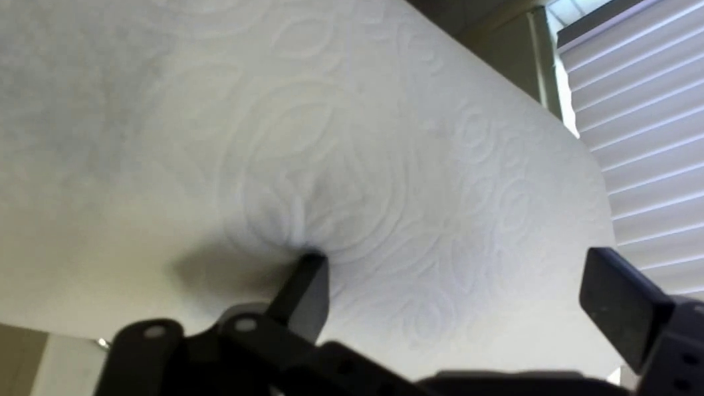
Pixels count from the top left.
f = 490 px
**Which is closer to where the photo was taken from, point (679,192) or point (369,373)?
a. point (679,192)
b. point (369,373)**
b.

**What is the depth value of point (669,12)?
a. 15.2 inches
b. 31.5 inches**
a.

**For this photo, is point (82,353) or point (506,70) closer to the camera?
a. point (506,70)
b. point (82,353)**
b.

